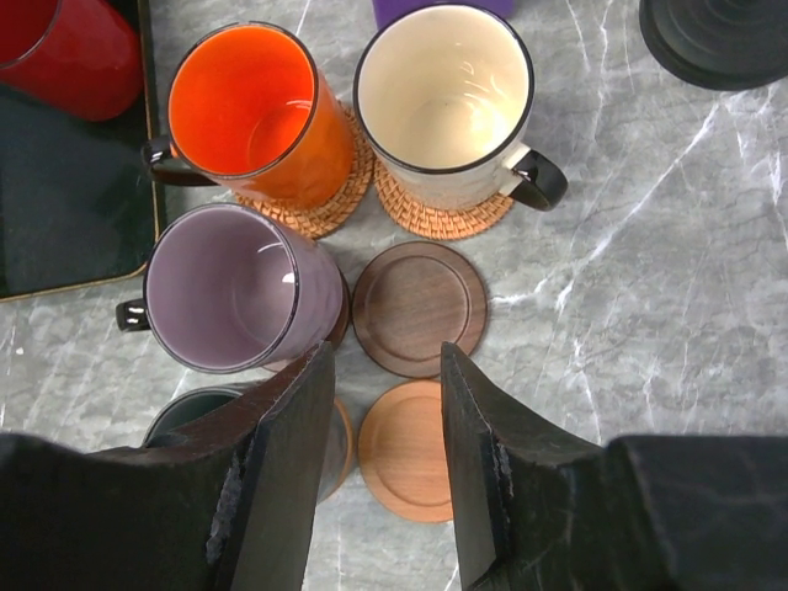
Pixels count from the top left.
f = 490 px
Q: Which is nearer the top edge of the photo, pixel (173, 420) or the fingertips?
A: The fingertips.
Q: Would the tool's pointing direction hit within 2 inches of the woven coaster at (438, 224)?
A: No.
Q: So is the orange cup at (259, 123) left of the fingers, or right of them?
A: Left.
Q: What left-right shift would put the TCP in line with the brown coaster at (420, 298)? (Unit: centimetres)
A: Right by 1.6 centimetres.
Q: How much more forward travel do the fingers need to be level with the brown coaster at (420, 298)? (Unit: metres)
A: ~0.120 metres.
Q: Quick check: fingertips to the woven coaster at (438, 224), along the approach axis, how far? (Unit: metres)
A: ~0.158 metres.
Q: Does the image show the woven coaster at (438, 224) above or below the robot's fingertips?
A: Above.
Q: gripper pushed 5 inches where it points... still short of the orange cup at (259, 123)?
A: Yes.
